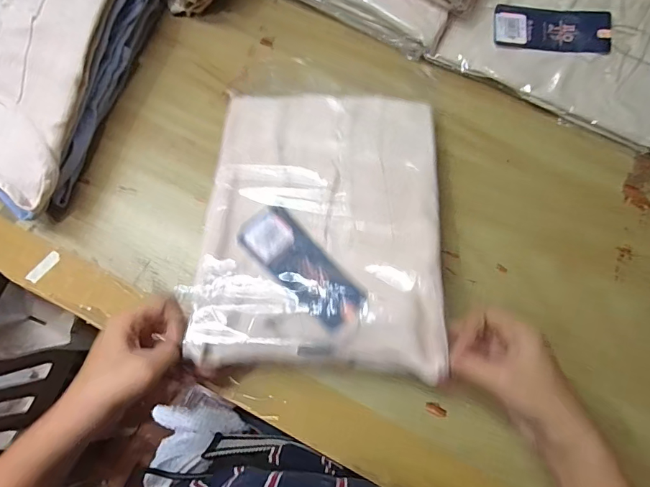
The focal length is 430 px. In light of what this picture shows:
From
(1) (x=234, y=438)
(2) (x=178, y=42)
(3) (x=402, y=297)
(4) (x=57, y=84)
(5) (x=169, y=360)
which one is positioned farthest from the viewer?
(2) (x=178, y=42)

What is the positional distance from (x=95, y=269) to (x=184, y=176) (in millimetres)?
123

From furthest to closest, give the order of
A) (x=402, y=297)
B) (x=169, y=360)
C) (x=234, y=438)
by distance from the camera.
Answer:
(x=234, y=438)
(x=402, y=297)
(x=169, y=360)

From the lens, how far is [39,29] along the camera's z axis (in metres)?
0.398

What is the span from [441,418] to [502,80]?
341 millimetres

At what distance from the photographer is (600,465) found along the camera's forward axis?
0.270 meters

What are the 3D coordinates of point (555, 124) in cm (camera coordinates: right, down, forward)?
(23.6, -12.2, 44.4)

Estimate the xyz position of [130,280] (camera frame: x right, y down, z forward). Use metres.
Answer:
(-0.184, 0.035, 0.410)

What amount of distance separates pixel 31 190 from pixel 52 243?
62 mm

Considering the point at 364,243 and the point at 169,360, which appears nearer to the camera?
the point at 169,360

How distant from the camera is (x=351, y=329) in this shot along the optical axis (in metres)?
0.348

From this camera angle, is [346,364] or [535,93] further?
[535,93]

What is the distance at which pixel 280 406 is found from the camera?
0.383 meters

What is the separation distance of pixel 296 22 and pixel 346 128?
164mm

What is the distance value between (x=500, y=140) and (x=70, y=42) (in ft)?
1.379

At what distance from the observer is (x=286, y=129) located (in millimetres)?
425

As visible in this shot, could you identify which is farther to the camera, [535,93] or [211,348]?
[535,93]

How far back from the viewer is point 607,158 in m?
0.437

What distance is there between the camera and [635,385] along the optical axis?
1.230 feet

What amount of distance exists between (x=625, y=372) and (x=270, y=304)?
12.33 inches

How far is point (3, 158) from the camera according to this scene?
1.254ft

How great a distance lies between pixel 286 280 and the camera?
341 mm

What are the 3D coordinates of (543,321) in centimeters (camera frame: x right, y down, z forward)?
(19.8, 7.1, 39.2)
